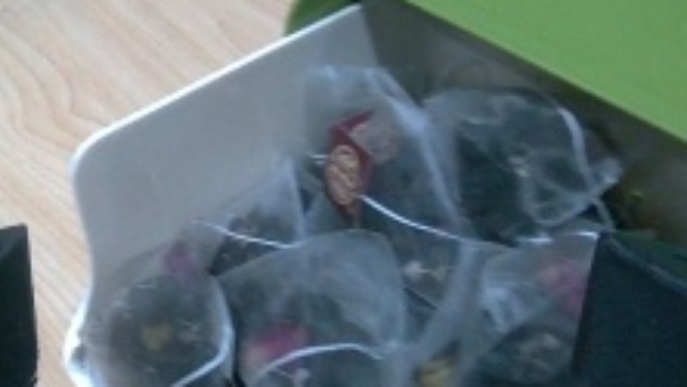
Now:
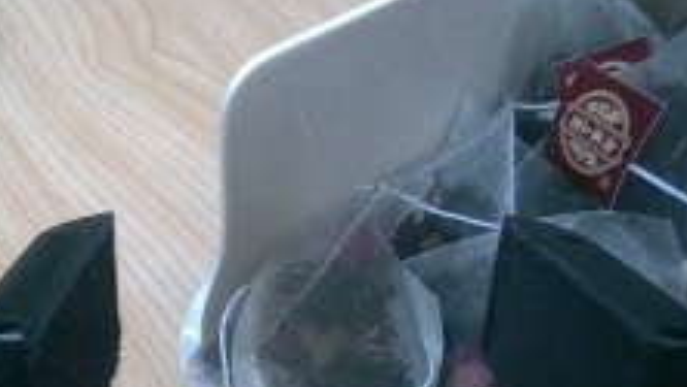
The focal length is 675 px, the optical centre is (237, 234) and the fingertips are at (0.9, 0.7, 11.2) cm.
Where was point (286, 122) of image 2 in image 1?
[135, 177]
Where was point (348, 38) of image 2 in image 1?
[184, 110]
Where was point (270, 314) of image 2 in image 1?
[119, 317]
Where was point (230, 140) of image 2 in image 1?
[82, 195]
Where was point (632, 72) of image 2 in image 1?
[369, 132]
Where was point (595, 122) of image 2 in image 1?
[343, 168]
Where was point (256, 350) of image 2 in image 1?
[106, 343]
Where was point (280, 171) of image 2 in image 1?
[131, 214]
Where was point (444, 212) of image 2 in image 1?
[248, 237]
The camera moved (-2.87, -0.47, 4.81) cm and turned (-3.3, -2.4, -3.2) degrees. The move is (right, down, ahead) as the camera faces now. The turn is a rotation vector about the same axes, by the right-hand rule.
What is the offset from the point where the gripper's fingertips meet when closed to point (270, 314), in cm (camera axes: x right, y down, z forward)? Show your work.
Same point in image 1: (119, 317)
Lens distortion: small
Without the rotation = (119, 317) rotated by (3.3, 2.4, 3.2) degrees = (145, 272)
Parallax in x = 145 − 270 = -125 px
Pixels from centre = 145 − 237 = -92 px
Depth = (focal length × move right − pixels from centre × move ahead) / parallax = (675 × (-2.87) − (-92) × 4.81) / (-125) = (-1937.25 − (-442.52)) / (-125) = -1494.73 / (-125) = 12.0 cm
Right of the camera = (x − centre x) × depth / focal length = (270 − 237) × 12.0 / 675 = 0.6 cm
Down from the camera = (y − centre y) × depth / focal length = (314 − 234) × 12.0 / 675 = 1.4 cm
From the fingertips = (right, down, depth) − fingertips = (0.6, 1.4, 12.0) − (0.9, 0.7, 11.2) = (-0.3, 0.7, 0.8) cm
Between the fingers? yes
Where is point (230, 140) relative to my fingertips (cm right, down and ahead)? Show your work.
Same point in image 1: (82, 195)
Lens distortion: small
Without the rotation = (82, 195) rotated by (3.3, 2.4, 3.2) degrees = (114, 149)
Parallax in x = 114 − 230 = -116 px
Pixels from centre = 114 − 237 = -123 px
Depth = (focal length × move right − pixels from centre × move ahead) / parallax = (675 × (-2.87) − (-123) × 4.81) / (-116) = (-1937.25 − (-591.63)) / (-116) = -1345.62 / (-116) = 11.6 cm
Right of the camera = (x − centre x) × depth / focal length = (230 − 237) × 11.6 / 675 = -0.1 cm
Down from the camera = (y − centre y) × depth / focal length = (140 − 234) × 11.6 / 675 = -1.6 cm
From the fingertips = (right, down, depth) − fingertips = (-0.1, -1.6, 11.6) − (0.9, 0.7, 11.2) = (-1.0, -2.3, 0.4) cm
Between the fingers? no
